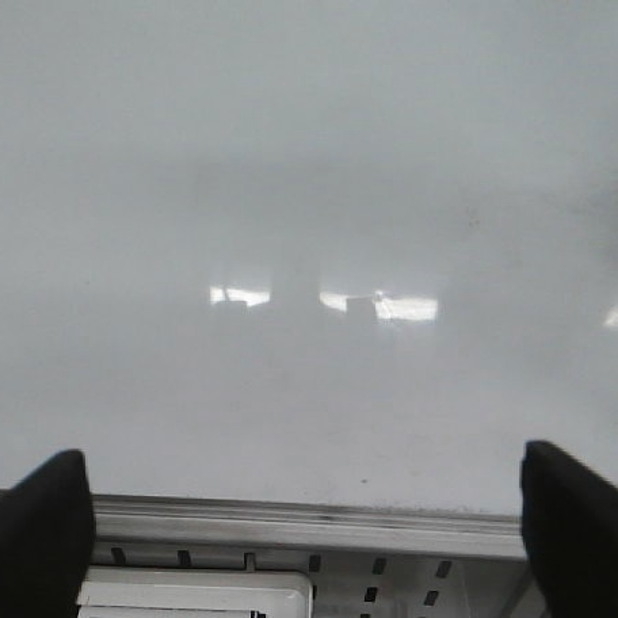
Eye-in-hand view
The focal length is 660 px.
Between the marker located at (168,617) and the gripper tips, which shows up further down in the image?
In the image, the marker located at (168,617) appears further down.
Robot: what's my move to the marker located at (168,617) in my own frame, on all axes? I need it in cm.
It's 8.4 centimeters to the left, 24.5 centimeters down and 21.7 centimeters forward.
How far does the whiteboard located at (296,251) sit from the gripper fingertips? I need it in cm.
About 17.5 centimeters straight-line.
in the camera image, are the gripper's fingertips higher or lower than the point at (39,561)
In the camera image, the gripper's fingertips appear higher than the point at (39,561).
